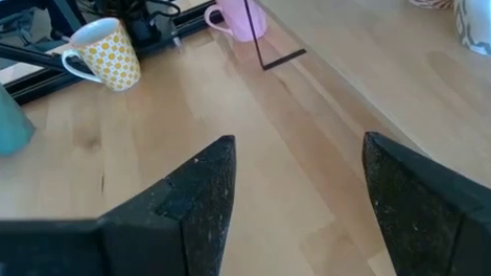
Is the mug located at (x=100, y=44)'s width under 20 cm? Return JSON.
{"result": true}

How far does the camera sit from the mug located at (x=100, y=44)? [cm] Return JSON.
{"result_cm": 54.3}

